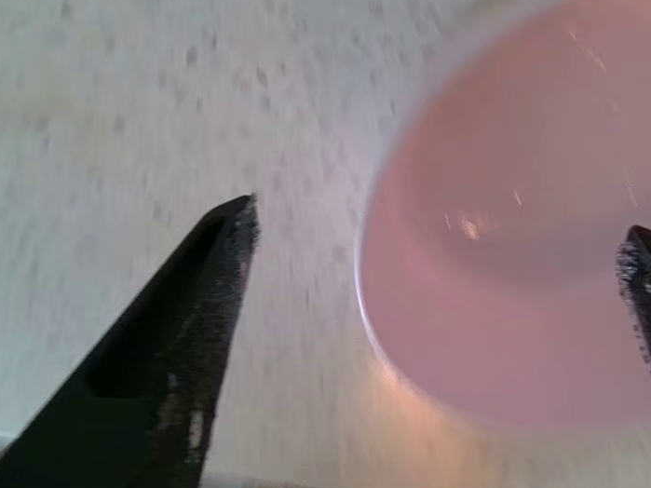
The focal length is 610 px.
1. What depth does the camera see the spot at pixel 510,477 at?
0.269 m
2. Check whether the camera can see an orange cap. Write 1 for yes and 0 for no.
0
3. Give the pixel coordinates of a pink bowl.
625,127
